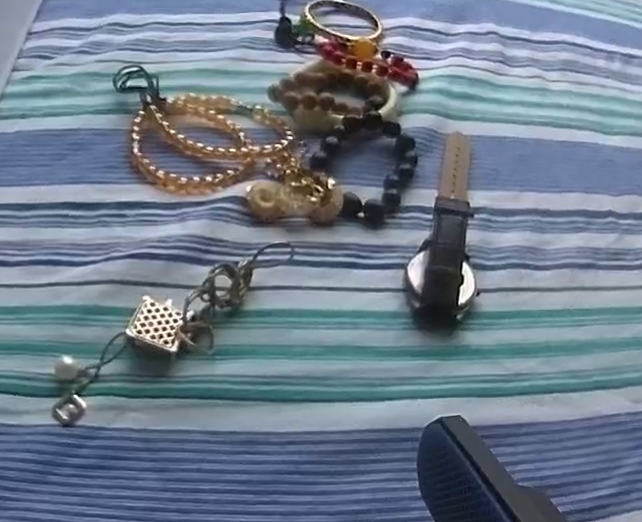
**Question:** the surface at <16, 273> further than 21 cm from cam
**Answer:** yes

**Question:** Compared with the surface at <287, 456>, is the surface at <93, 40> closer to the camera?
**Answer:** no

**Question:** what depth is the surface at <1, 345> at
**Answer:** roughly 26.3 cm

